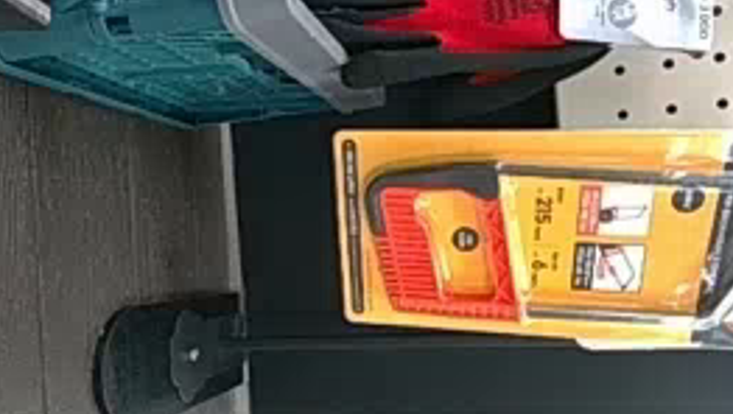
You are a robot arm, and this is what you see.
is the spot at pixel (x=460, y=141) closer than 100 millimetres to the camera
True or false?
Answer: false
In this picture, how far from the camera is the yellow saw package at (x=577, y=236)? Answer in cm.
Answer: I'd estimate 32.8 centimetres.
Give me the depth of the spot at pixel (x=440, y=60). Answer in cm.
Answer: It's roughly 32.7 centimetres from the lens.
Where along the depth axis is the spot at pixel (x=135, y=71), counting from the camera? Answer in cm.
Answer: I'd estimate 33.4 centimetres.
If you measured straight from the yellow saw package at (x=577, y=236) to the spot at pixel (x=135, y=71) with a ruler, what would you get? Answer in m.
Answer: Around 0.257 metres, point to point.
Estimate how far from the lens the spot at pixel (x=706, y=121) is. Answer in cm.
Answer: Estimated at 39.9 centimetres.
